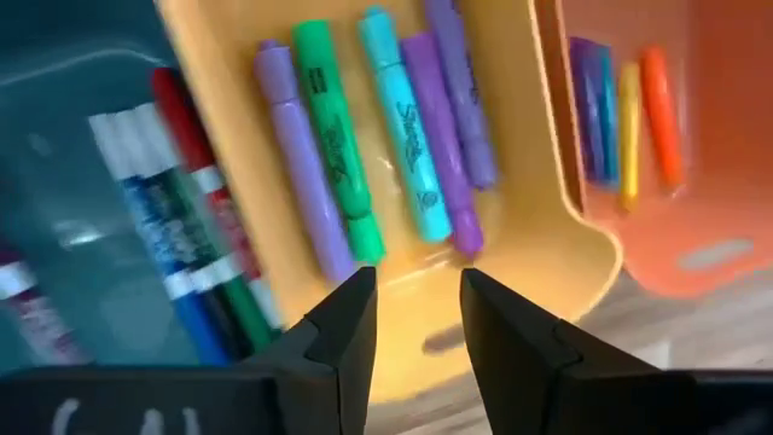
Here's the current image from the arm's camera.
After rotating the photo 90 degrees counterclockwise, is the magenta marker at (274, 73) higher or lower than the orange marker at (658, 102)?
lower
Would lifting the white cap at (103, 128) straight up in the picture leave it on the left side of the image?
yes
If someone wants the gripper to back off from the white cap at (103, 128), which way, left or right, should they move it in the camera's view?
right
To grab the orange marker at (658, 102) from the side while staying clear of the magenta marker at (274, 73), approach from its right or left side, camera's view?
right
